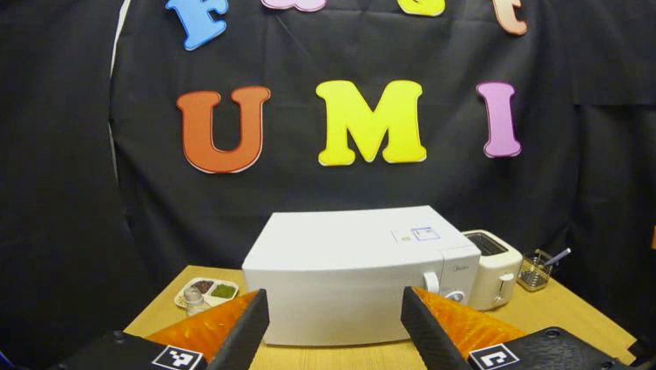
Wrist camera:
- Say the depth of pixel (481, 147). Answer in meters. Use a full sentence.
- Pixel (481, 147) appears at a camera distance of 0.791 m.
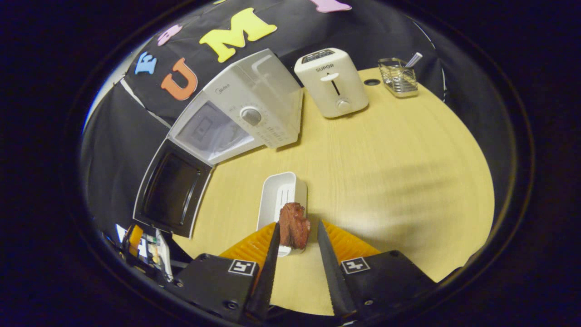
- Say the depth of the white tray seen at (280, 197). Answer in meters. Use a full sentence.
- The white tray seen at (280, 197) appears at a camera distance of 0.257 m.
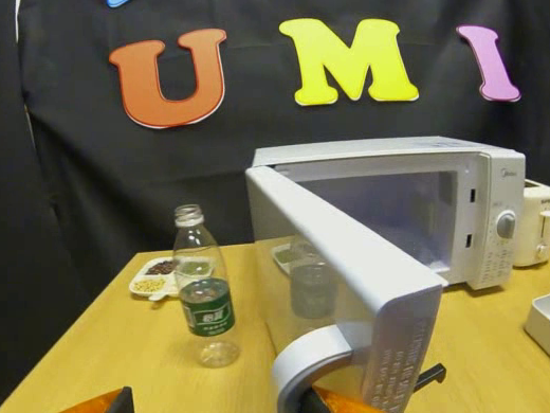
- Say the depth of the door handle seen at (289, 375). Answer in meters. Use a full sentence.
- The door handle seen at (289, 375) appears at a camera distance of 0.122 m.
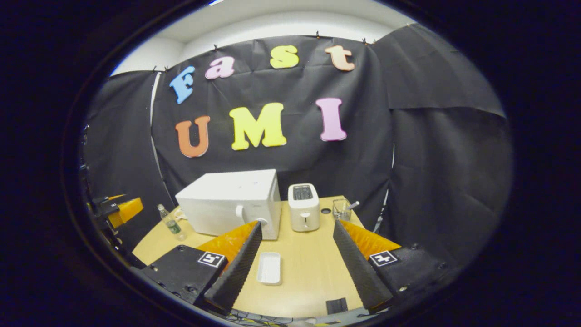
- Say the depth of the shallow white rectangular tray seen at (269, 268). Answer in meters. Use a full sentence.
- The shallow white rectangular tray seen at (269, 268) appears at a camera distance of 0.365 m.
